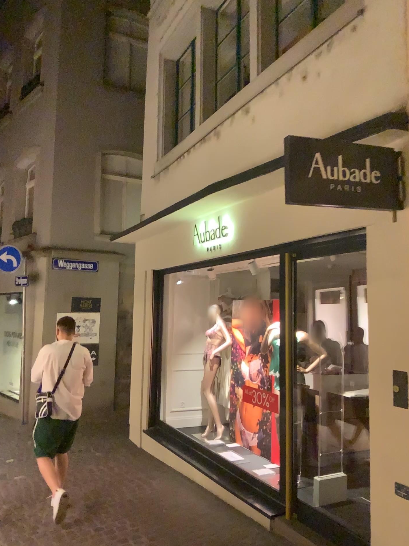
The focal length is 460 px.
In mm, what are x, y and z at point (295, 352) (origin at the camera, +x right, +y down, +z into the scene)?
(779, 683, 3982)

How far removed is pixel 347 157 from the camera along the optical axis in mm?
2649

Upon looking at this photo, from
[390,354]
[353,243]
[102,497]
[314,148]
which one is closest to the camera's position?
[314,148]

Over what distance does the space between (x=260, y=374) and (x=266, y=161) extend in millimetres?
2064

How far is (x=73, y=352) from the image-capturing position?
437cm

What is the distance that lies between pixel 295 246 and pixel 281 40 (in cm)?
190

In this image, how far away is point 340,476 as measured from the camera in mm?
4095

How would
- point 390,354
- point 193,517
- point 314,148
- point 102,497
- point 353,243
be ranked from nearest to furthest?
point 314,148 < point 390,354 < point 353,243 < point 193,517 < point 102,497

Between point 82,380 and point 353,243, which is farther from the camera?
point 82,380

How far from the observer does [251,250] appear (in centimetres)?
421

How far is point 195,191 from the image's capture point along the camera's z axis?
458 centimetres

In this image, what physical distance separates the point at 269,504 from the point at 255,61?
156 inches

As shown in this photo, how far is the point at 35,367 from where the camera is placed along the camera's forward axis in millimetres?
4250

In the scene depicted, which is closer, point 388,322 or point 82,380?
point 388,322

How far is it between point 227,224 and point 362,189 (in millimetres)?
2128

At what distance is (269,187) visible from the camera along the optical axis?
149 inches

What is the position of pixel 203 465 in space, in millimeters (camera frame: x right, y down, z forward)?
(-6, 2034, 4918)

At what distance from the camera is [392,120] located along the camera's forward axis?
2.73m

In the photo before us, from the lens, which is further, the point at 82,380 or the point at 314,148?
the point at 82,380

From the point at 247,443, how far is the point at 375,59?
139 inches

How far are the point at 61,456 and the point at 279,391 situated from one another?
2095 mm

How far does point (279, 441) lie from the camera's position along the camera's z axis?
383cm

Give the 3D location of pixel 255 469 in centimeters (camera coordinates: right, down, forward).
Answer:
(47, 178, 422)
